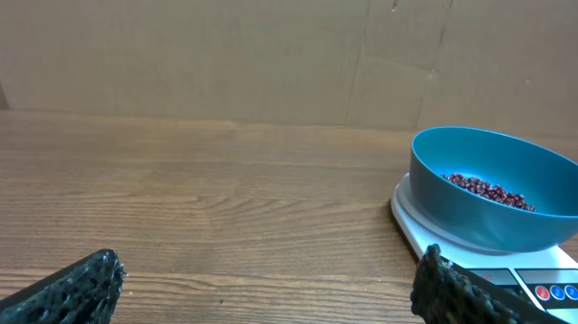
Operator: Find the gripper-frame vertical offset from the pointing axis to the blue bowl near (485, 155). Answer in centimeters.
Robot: down: 9.3 cm
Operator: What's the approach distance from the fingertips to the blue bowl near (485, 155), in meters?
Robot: about 0.273 m
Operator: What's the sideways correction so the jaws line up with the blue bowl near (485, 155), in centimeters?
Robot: right: 26.3 cm
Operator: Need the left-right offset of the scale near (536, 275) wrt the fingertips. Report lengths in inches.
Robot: right: 9.8 in
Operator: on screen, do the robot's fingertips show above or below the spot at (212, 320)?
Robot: above
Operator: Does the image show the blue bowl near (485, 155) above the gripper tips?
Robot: yes
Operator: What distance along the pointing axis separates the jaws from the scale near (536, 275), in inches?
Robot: about 5.6 in
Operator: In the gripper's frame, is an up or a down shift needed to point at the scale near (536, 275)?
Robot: down
